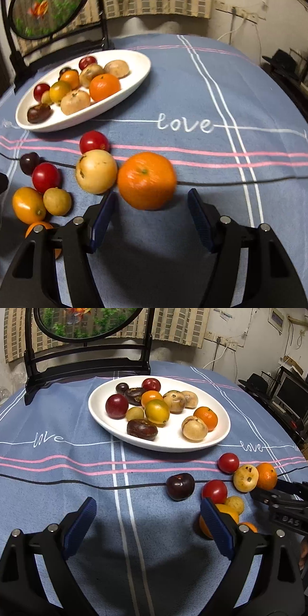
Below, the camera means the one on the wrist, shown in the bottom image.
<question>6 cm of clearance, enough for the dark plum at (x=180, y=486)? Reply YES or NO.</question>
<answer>YES</answer>
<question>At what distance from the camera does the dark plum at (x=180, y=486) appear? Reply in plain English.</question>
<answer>14 cm.</answer>
